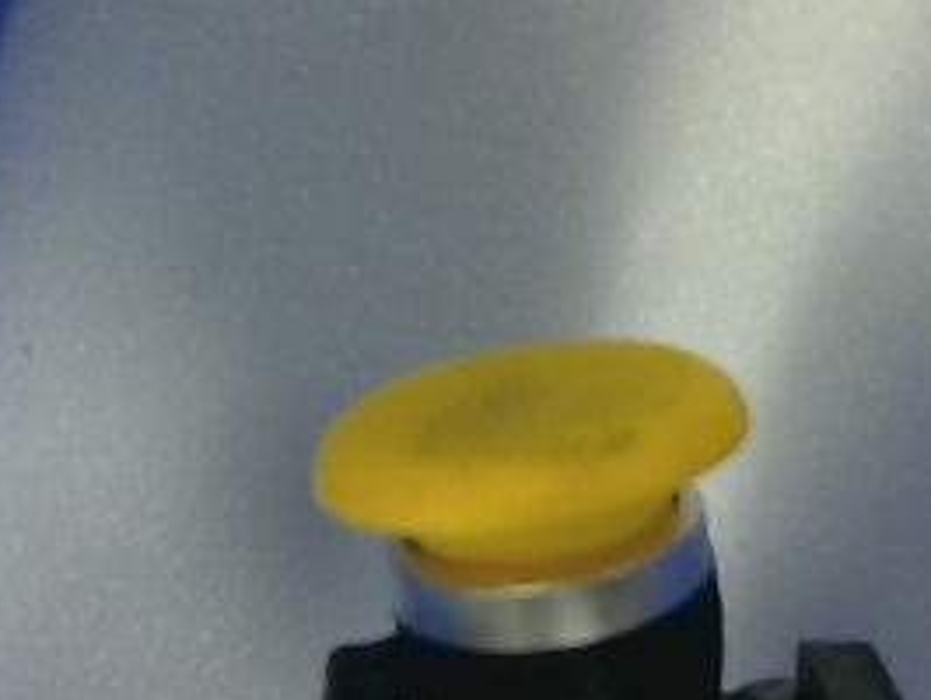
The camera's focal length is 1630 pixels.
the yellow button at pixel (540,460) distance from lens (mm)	149
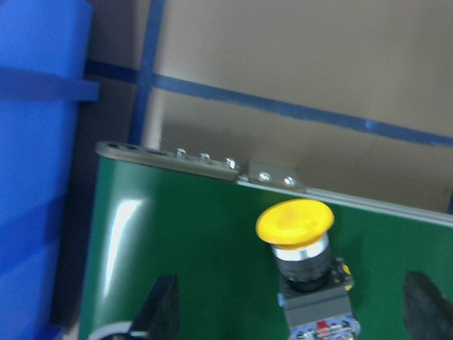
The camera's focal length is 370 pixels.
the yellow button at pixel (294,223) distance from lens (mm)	201
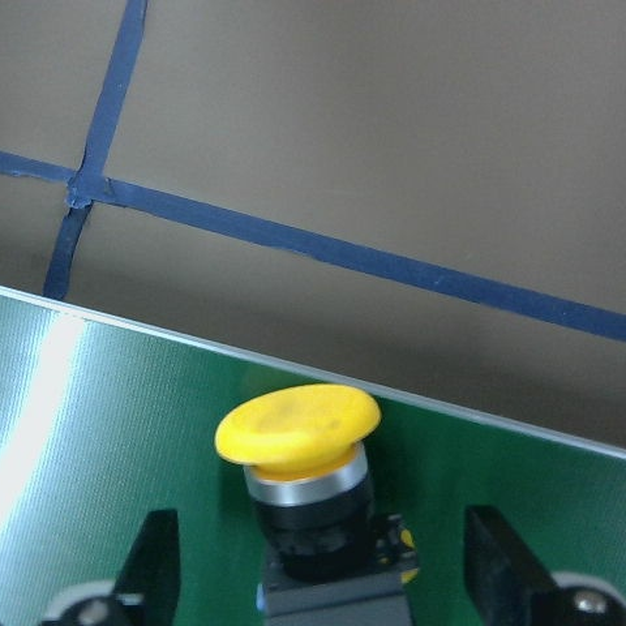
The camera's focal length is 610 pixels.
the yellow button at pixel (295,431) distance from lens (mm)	146
